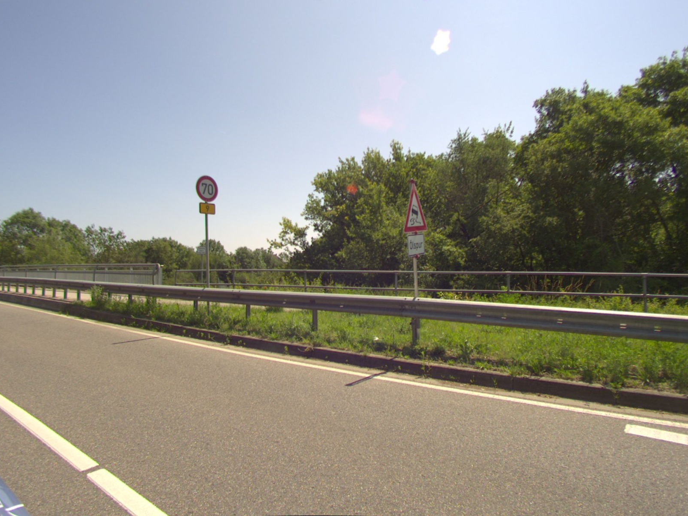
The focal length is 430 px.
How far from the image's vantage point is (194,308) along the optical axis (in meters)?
11.8

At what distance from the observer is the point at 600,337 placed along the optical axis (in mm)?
6479

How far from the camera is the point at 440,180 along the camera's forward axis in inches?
1129

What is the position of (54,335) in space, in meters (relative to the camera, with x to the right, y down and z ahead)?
(-6.31, 1.64, 9.00)

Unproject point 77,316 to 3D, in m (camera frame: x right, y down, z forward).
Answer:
(-7.95, 1.69, 12.38)

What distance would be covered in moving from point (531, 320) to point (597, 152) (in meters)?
19.1

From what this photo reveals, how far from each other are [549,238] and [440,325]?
1236cm

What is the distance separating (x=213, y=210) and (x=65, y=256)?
49.2 m

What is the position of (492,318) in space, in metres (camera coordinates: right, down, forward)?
(2.02, 0.80, 5.95)

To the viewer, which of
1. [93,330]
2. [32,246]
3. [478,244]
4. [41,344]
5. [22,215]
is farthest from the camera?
[22,215]

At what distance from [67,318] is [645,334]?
44.1ft

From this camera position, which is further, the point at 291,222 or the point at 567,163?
the point at 291,222

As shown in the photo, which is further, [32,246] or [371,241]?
[32,246]

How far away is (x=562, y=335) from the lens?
6622 mm

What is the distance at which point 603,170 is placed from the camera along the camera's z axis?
1952cm

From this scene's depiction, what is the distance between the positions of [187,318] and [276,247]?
1834cm

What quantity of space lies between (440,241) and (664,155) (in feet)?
31.1

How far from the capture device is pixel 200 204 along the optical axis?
9480mm

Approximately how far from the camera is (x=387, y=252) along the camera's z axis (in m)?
20.4

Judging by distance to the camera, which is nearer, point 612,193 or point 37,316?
point 37,316

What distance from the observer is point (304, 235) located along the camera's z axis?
27.9m

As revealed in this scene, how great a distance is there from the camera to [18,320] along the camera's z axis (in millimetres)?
11553

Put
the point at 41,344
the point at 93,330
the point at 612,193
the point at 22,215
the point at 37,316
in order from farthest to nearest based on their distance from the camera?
the point at 22,215, the point at 612,193, the point at 37,316, the point at 93,330, the point at 41,344
